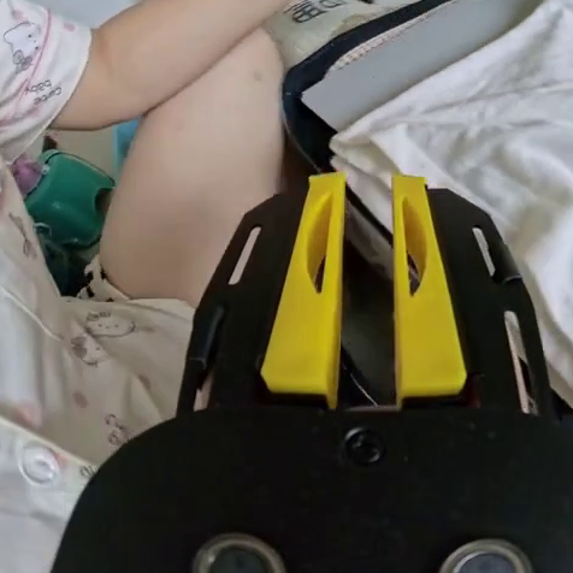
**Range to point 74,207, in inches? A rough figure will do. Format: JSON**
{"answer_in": 84}

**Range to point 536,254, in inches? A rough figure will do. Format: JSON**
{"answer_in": 12}

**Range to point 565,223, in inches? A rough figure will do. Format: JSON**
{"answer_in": 12}

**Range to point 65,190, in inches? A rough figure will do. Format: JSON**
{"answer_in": 82}

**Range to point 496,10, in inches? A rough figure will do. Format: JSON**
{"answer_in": 19}

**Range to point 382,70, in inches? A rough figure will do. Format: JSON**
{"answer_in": 22}

